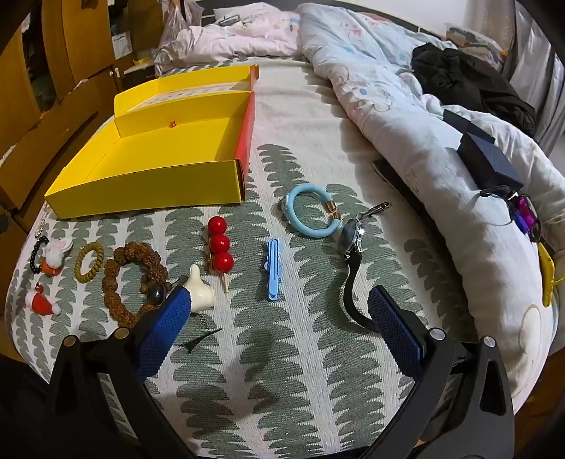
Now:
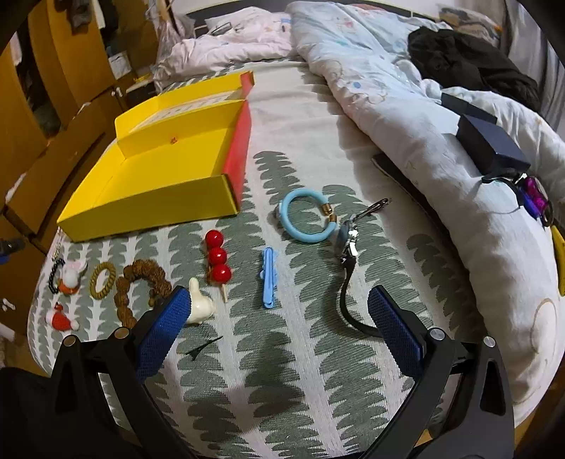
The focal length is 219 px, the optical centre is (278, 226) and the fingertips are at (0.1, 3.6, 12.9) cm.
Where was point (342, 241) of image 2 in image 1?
[346, 239]
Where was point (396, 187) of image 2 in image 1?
[394, 193]
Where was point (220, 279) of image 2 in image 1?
[222, 268]
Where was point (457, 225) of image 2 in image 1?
[454, 232]
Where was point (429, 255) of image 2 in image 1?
[423, 259]
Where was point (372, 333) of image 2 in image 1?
[373, 329]
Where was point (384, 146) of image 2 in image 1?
[387, 153]
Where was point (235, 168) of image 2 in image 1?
[244, 156]
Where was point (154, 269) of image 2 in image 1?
[149, 253]
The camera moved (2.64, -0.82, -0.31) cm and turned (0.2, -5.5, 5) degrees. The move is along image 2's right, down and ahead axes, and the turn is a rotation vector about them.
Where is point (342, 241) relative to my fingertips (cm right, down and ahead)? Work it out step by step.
Same point in image 1: (346, 239)
Lens distortion: small
Without the rotation = (346, 239) rotated by (-0.2, 5.5, -5) degrees = (371, 233)
Parallax in x = 371 - 342 = 29 px
Pixels from centre = 371 - 278 = 93 px
Depth = (focal length · move right - pixels from centre · move ahead) / parallax = (219 · 2.64 - 93 · (-0.31)) / 29 = (578.16 - (-28.83)) / 29 = 606.99 / 29 = 20.9 cm
Right of the camera = (x - centre x) · depth / focal length = (342 - 278) · 20.9 / 219 = 6.1 cm
Down from the camera = (y - centre y) · depth / focal length = (241 - 226) · 20.9 / 219 = 1.4 cm
Offset = (right, down, depth) - fingertips = (6.1, 1.4, 20.9) - (0.1, 3.6, 12.9) = (6.0, -2.2, 8.0) cm
Between the fingers? no
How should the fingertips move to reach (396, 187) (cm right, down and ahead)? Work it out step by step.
Same point in image 1: (394, 193)
Lens distortion: significant, but it mostly cancels in the depth
Without the rotation = (394, 193) rotated by (-0.2, 5.5, -5) degrees = (419, 180)
Parallax in x = 419 - 396 = 23 px
Pixels from centre = 419 - 278 = 141 px
Depth = (focal length · move right - pixels from centre · move ahead) / parallax = (219 · 2.64 - 141 · (-0.31)) / 23 = (578.16 - (-43.71)) / 23 = 621.87 / 23 = 27.0 cm
Right of the camera ≈ 16.3 cm
Down from the camera ≈ -5.5 cm
Offset = (right, down, depth) - fingertips = (16.3, -5.5, 27.0) - (0.1, 3.6, 12.9) = (16.2, -9.1, 14.1) cm
Between the fingers? no
